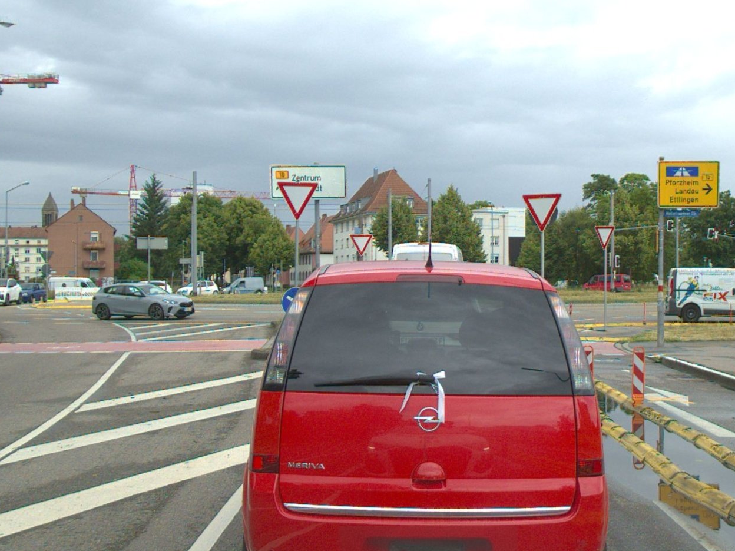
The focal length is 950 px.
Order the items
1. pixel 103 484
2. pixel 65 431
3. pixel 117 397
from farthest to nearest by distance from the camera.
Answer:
1. pixel 117 397
2. pixel 65 431
3. pixel 103 484

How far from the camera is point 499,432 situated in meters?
3.85

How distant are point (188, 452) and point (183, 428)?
60.5 inches

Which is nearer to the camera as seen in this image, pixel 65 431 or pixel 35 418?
pixel 65 431

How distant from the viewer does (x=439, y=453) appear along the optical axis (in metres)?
3.88

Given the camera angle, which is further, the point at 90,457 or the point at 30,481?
the point at 90,457

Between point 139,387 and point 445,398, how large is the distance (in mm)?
11453

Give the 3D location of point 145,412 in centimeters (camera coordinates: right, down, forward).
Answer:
(-268, 158, 1170)

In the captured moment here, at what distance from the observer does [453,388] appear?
395cm

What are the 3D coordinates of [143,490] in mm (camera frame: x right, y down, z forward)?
(-1660, 1526, 7227)

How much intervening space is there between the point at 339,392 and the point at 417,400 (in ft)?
1.07

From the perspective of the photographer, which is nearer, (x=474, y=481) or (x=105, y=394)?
(x=474, y=481)

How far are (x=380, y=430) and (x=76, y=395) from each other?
35.5ft

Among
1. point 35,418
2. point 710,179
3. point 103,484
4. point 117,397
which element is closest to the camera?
point 103,484

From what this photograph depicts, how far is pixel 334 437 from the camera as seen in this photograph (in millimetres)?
3926

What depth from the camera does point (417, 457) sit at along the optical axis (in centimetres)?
389

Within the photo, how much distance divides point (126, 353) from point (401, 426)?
1916 cm

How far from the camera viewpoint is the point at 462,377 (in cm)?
394

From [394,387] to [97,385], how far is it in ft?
39.6

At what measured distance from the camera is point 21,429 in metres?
10.7

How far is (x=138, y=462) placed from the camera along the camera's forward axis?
330 inches

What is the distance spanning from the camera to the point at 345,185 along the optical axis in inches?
920

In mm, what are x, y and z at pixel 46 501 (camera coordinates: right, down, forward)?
(-2290, 1546, 6997)
